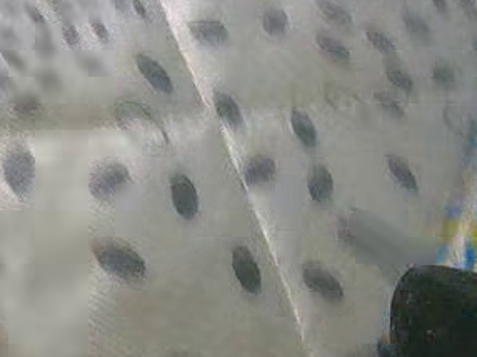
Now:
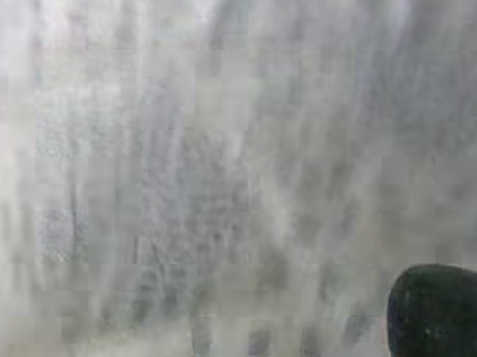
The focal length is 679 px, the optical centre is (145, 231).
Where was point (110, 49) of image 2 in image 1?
out of view
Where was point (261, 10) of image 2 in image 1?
out of view
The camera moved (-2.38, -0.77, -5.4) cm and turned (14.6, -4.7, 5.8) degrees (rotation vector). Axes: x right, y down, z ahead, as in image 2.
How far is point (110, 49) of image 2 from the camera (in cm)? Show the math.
In image 1: out of view, so can't triangulate
Estimated depth ≈ 22.9 cm
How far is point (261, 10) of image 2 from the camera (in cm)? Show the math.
In image 1: out of view, so can't triangulate
Estimated depth ≈ 26.6 cm
